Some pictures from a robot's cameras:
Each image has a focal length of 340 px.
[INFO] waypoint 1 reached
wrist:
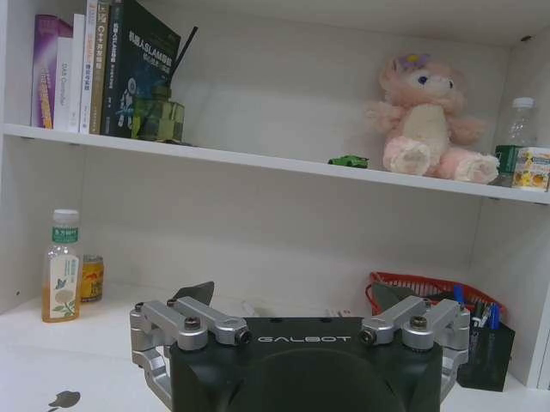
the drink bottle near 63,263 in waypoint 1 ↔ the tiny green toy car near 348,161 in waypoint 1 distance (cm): 54.9
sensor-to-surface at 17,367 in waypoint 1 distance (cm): 47.9
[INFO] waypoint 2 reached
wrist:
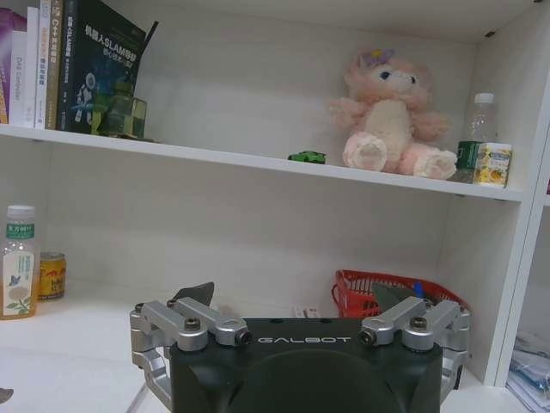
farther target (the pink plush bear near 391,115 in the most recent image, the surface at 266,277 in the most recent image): surface at 266,277 in the most recent image
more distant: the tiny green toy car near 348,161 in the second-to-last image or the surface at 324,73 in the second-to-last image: surface at 324,73 in the second-to-last image
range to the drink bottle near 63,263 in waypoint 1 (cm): 60.5
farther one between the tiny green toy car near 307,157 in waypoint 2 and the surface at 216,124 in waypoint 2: surface at 216,124 in waypoint 2
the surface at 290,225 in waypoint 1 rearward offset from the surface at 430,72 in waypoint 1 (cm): 14.0
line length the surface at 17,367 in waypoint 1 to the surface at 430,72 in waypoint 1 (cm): 87.3
